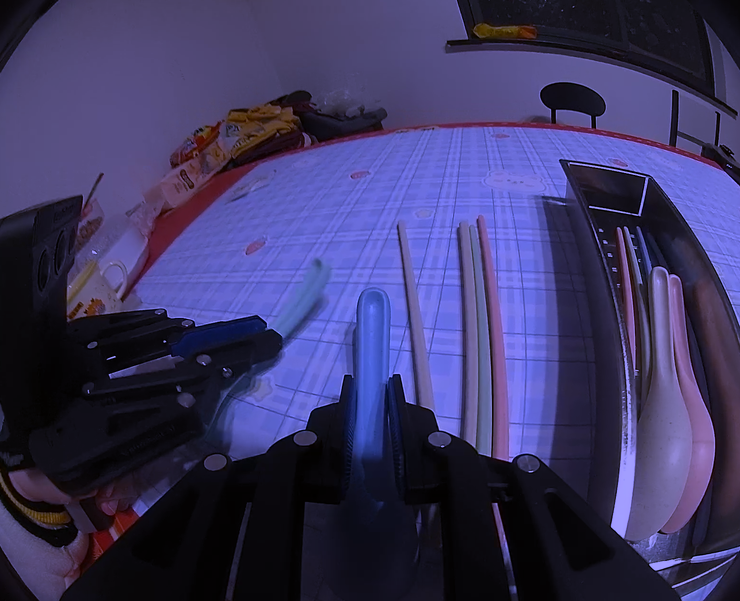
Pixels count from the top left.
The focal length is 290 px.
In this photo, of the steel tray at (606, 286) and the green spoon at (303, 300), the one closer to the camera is the steel tray.
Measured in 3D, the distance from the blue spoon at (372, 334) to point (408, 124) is forty-eight inches.
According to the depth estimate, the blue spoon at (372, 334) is six inches from the camera.
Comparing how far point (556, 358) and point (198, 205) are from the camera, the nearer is point (556, 358).
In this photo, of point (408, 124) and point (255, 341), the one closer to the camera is point (255, 341).
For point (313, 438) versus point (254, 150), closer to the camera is point (313, 438).
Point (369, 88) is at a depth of thirty-nine inches.
